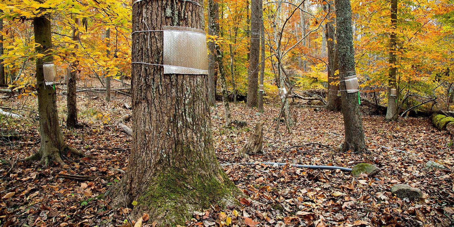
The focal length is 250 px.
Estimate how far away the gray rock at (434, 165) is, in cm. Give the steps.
Edge pixels: (425, 167), (446, 167)
Physical size ≈ 38.9 cm
Size in the image = 446 - 425 = 21 px
Distance = focal length · physical size / size in the image = 250 · 38.9 / 21 = 463.1 cm
